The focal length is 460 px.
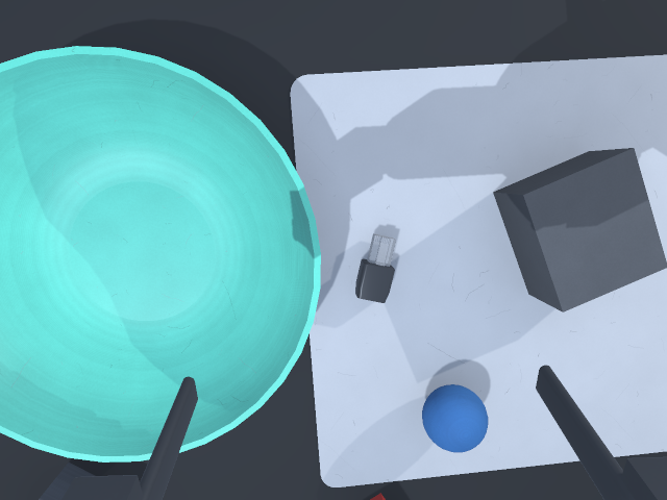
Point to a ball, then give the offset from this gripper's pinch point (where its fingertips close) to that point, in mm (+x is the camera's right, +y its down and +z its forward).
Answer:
[454,418], offset (52, 46, 96)

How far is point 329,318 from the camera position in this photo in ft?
0.844

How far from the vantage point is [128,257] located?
0.786 feet

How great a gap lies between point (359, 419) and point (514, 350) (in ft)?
0.326

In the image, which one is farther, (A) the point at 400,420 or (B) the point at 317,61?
(A) the point at 400,420

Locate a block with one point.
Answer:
(582, 227)

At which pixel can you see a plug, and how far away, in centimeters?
[376, 270], 24.1 centimeters

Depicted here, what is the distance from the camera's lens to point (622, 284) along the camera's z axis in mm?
229

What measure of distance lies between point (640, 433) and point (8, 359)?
357 mm

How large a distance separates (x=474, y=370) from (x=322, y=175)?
14.3 cm

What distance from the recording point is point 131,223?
0.777 ft

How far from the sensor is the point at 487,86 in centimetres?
24.3

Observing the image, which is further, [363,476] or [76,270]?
[363,476]

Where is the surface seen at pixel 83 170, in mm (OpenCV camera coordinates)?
(-125, -40, 230)

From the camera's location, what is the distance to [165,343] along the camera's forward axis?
0.812 feet

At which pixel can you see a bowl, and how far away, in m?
(142, 253), 0.240 m

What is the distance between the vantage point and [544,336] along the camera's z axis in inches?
10.57

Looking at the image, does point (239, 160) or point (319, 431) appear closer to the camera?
point (239, 160)

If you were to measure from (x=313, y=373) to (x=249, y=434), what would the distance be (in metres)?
0.052

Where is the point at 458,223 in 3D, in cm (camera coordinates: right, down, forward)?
(6.9, -1.5, 25.4)

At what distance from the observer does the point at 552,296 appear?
0.233 meters
